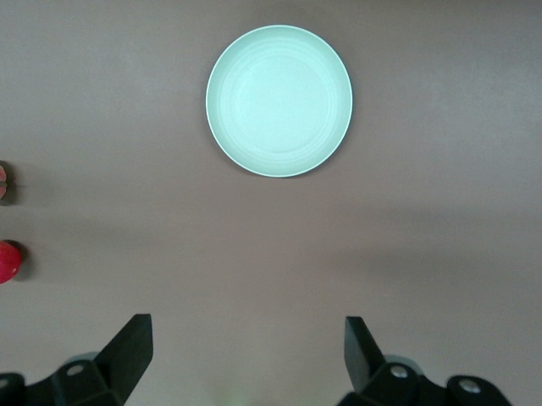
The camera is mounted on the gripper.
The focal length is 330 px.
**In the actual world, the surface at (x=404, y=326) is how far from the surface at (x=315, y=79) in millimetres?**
468

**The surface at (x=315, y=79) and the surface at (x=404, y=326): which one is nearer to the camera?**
surface at (x=315, y=79)

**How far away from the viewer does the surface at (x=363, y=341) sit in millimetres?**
123

